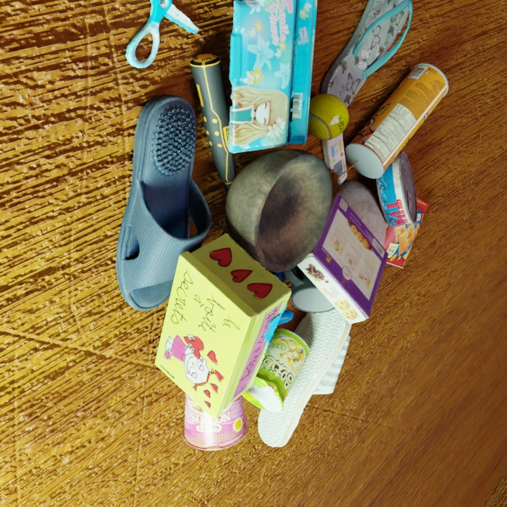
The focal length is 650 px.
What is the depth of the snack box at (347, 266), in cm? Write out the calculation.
Opposite edges: (338, 194), (355, 323)
Real size ≈ 19.9 cm
Apparent size = √((355 - 338)² + (323 - 194)²) = 130 px
Depth = focal length × real size / apparent size = 650 × 19.9 / 130 = 99.5 cm
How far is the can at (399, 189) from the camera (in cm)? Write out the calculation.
Opposite edges: (398, 153), (410, 223)
Real size ≈ 12.6 cm
Apparent size = √((410 - 398)² + (223 - 153)²) = 71 px
Depth = focal length × real size / apparent size = 650 × 12.6 / 71 = 115.4 cm
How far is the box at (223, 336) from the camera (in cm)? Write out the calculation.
Opposite edges: (246, 252), (183, 391)
Real size ≈ 19.2 cm
Apparent size = √((246 - 183)² + (391 - 252)²) = 153 px
Depth = focal length × real size / apparent size = 650 × 19.2 / 153 = 81.6 cm
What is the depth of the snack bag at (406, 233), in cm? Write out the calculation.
Opposite edges: (418, 198), (390, 265)
Real size ≈ 14.3 cm
Apparent size = √((418 - 390)² + (265 - 198)²) = 73 px
Depth = focal length × real size / apparent size = 650 × 14.3 / 73 = 127.3 cm
